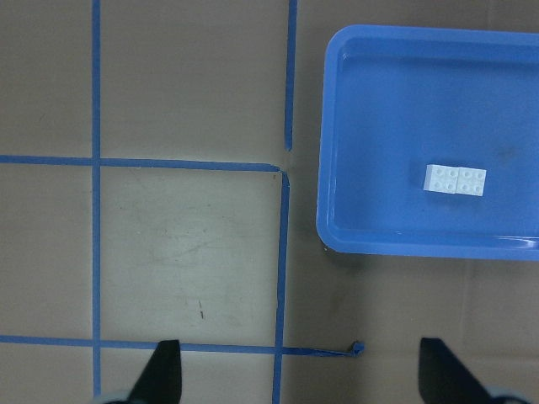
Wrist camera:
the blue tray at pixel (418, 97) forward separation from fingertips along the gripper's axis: 33.6 cm.
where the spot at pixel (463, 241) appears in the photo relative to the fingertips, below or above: Above.
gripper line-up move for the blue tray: 16.8 cm to the right; 15.4 cm up.
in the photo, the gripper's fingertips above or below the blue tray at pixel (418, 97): Below.
